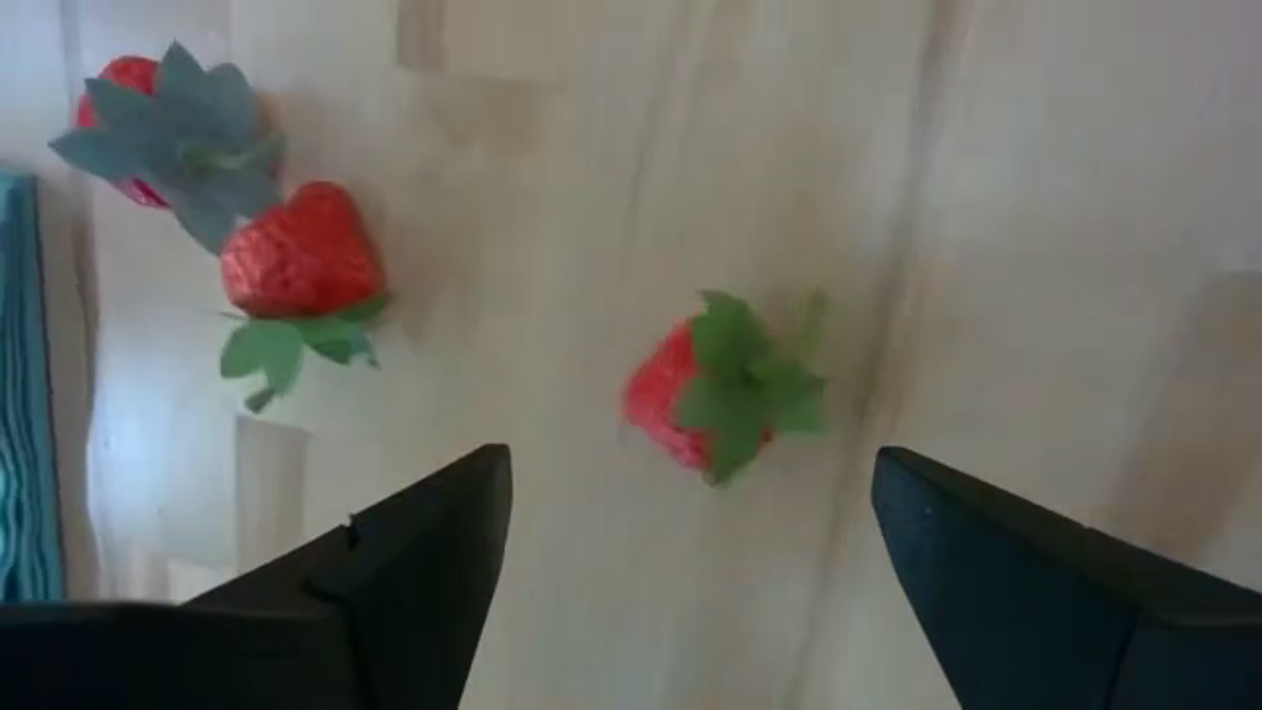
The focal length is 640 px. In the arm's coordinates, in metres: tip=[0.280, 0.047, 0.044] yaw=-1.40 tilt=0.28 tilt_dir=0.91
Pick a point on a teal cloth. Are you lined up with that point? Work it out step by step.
Teal cloth: at (32, 578)
Where the gripper would land: (711, 428)
Gap right in the picture: about -0.229 m
Gap up in the picture: about -0.066 m
Picture right, in the arm's axes = (cos(yaw), sin(yaw)) = (cos(-1.40), sin(-1.40)) = (0.170, -0.985)
Picture up, in the arm's axes = (-sin(yaw), cos(yaw)) = (0.985, 0.170)
Move = gap right * picture right + gap up * picture up = -0.229 * (0.170, -0.985) + (-0.066) * (0.985, 0.170) = (-0.104, 0.214) m
New position = tip + move = (0.280, 0.047) + (-0.104, 0.214) = (0.176, 0.261) m
Distance to move = sqrt((-0.104)^2 + 0.214^2) = 0.238 m
Lined up (within 0.02 m)? 0.238 >= 0.02, so no
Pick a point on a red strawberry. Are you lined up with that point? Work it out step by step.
Red strawberry: at (300, 267)
Where the gripper would land: (711, 428)
Gap right in the picture: about -0.094 m
Gap up in the picture: about 0.037 m
Picture right, in the arm's axes = (cos(yaw), sin(yaw)) = (cos(-1.40), sin(-1.40)) = (0.170, -0.985)
Picture up, in the arm's axes = (-sin(yaw), cos(yaw)) = (0.985, 0.170)
Move = gap right * picture right + gap up * picture up = -0.094 * (0.170, -0.985) + 0.037 * (0.985, 0.170) = (0.020, 0.099) m
New position = tip + move = (0.280, 0.047) + (0.020, 0.099) = (0.300, 0.146) m
Distance to move = sqrt(0.020^2 + 0.099^2) = 0.101 m
Lined up (within 0.02 m)? 0.101 >= 0.02, so no
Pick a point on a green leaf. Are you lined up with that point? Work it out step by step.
Green leaf: at (85, 146)
Where the gripper would land: (711, 428)
Gap right in the picture: about -0.138 m
Gap up in the picture: about 0.063 m
Picture right, in the arm's axes = (cos(yaw), sin(yaw)) = (cos(-1.40), sin(-1.40)) = (0.170, -0.985)
Picture up, in the arm's axes = (-sin(yaw), cos(yaw)) = (0.985, 0.170)
Move = gap right * picture right + gap up * picture up = -0.138 * (0.170, -0.985) + 0.063 * (0.985, 0.170) = (0.039, 0.147) m
New position = tip + move = (0.280, 0.047) + (0.039, 0.147) = (0.319, 0.194) m
Distance to move = sqrt(0.039^2 + 0.147^2) = 0.152 m
Lined up (within 0.02 m)? 0.152 >= 0.02, so no
